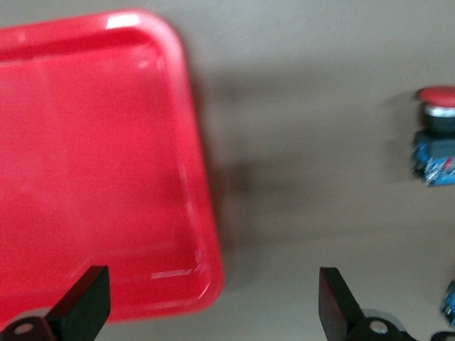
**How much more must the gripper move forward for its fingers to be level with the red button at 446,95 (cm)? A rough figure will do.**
About 12 centimetres.

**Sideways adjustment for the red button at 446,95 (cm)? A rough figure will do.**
It's 17 centimetres to the right.

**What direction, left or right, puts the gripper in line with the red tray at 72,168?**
Should be left.

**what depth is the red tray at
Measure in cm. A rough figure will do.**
31 centimetres or so.

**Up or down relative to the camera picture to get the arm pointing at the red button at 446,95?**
Up.

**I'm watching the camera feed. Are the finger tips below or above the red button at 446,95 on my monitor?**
In the 2D image, the finger tips are below the red button at 446,95.

